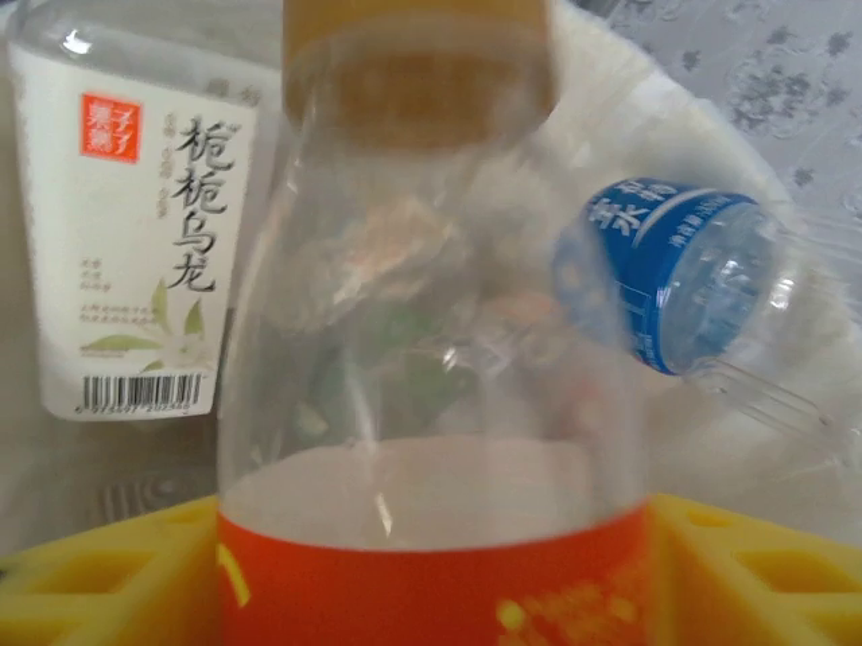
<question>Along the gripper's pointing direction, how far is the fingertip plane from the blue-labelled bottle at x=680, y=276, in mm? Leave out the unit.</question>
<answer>82</answer>
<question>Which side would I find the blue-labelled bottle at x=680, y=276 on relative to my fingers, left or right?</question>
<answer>right</answer>
